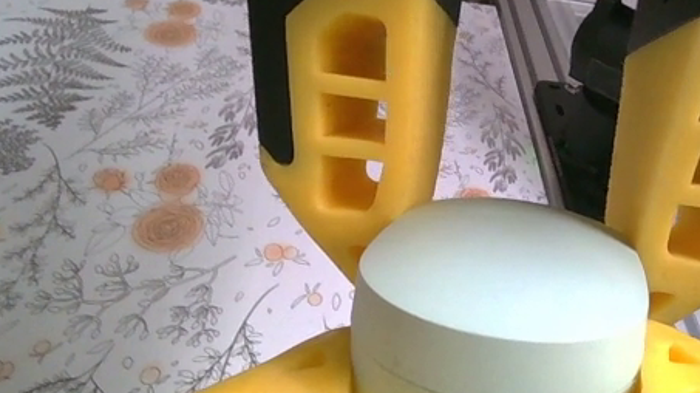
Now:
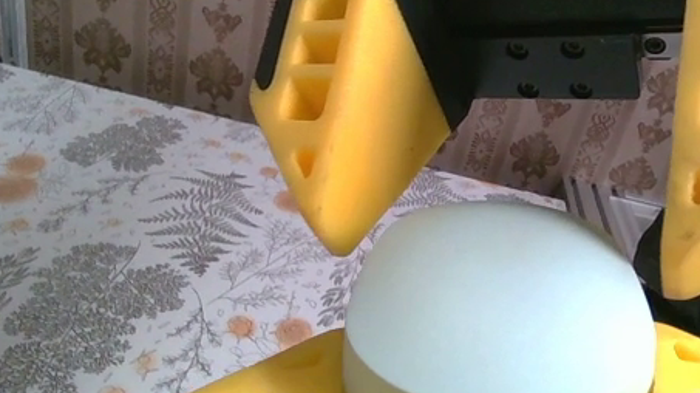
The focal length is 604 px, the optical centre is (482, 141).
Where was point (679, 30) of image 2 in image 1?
moved
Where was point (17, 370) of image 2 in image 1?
out of view
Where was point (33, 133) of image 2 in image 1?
out of view
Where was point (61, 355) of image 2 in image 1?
out of view
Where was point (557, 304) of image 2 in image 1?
moved
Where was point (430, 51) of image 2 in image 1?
moved
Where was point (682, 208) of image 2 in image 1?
moved
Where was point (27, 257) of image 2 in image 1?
out of view
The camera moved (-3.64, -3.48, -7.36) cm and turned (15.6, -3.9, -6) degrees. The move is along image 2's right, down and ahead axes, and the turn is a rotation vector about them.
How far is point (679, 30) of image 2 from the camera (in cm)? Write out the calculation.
Same point in image 1: it moved, so can't triangulate
Estimated depth ≈ 15.5 cm
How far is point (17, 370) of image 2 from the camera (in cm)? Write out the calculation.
Same point in image 1: out of view, so can't triangulate
Estimated depth ≈ 37.4 cm
